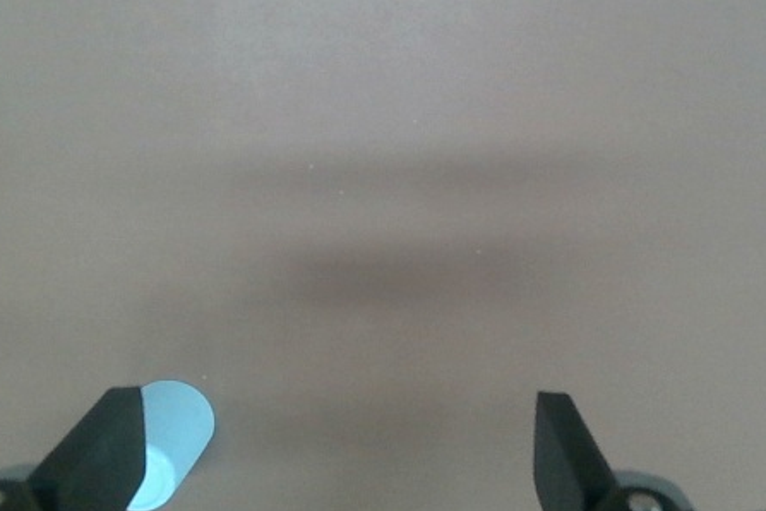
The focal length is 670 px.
Is the light blue cup beyond where the jaws end up after a 20 centimetres advance along their pointing direction? Write 1 for yes and 0 for no. -> 1
The light blue cup sits on which side of the fingers, left or right? -> left
